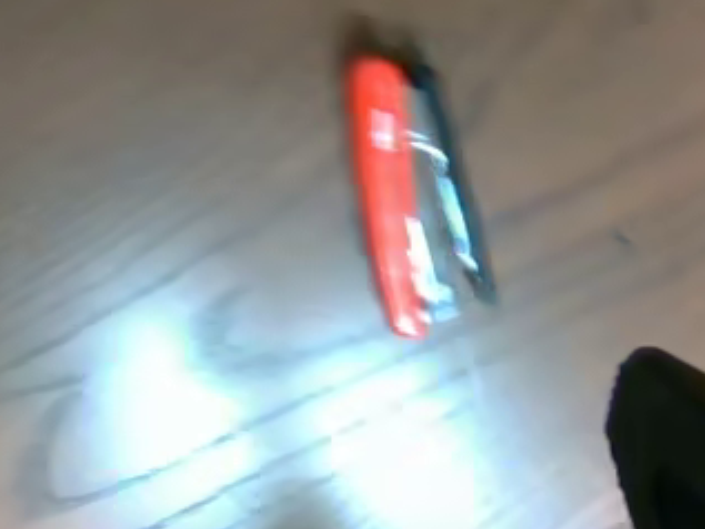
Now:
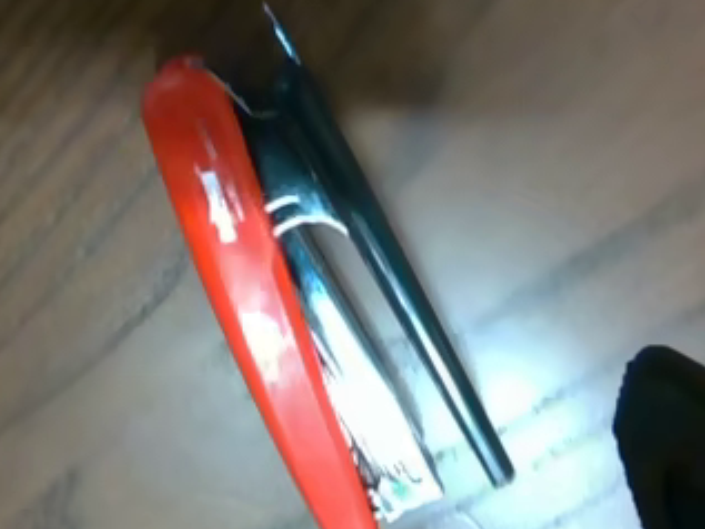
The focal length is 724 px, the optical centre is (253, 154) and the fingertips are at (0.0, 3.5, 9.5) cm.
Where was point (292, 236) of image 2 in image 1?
[413, 153]
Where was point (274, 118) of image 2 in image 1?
[419, 93]
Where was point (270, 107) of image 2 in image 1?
[417, 87]
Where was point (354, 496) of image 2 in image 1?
[414, 304]
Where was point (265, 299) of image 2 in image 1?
[394, 183]
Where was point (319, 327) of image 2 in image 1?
[413, 206]
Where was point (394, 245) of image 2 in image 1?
[462, 168]
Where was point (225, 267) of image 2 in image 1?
[377, 163]
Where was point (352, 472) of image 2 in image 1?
[415, 291]
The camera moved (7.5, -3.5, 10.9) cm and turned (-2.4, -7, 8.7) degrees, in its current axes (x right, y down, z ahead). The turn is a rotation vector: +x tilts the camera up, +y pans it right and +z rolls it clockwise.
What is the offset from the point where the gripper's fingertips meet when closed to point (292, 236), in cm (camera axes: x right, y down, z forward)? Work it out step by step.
Match in image 1: (413, 153)
Lens distortion: small
With the camera's turn undone = (413, 153) rotated by (2.4, 7, -8.7) degrees = (504, 90)
Parallax in x = 504 − 292 = 212 px
Pixels from centre = 504 − 253 = 251 px
Depth = (focal length × move right − pixels from centre × move ahead) / parallax = (724 × 7.5 − 251 × 10.9) / 212 = (5430 − 2735.9) / 212 = 2694.1 / 212 = 12.7 cm
Right of the camera = (x − centre x) × depth / focal length = (292 − 253) × 12.7 / 724 = 0.7 cm
Down from the camera = (y − centre y) × depth / focal length = (236 − 154) × 12.7 / 724 = 1.4 cm
From the fingertips = (right, down, depth) − fingertips = (0.7, 1.4, 12.7) − (0.0, 3.5, 9.5) = (0.7, -2.1, 3.2) cm
Between the fingers? no
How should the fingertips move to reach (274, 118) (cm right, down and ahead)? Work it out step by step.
Match in image 1: (419, 93)
Lens distortion: small
With the camera's turn undone = (419, 93) rotated by (2.4, 7, -8.7) degrees = (502, 27)
Parallax in x = 502 − 274 = 228 px
Pixels from centre = 502 − 253 = 249 px
Depth = (focal length × move right − pixels from centre × move ahead) / parallax = (724 × 7.5 − 249 × 10.9) / 228 = (5430 − 2714.1) / 228 = 2715.9 / 228 = 11.9 cm
Right of the camera = (x − centre x) × depth / focal length = (274 − 253) × 11.9 / 724 = 0.3 cm
Down from the camera = (y − centre y) × depth / focal length = (118 − 154) × 11.9 / 724 = -0.6 cm
From the fingertips = (right, down, depth) − fingertips = (0.3, -0.6, 11.9) − (0.0, 3.5, 9.5) = (0.3, -4.1, 2.4) cm
Between the fingers? no
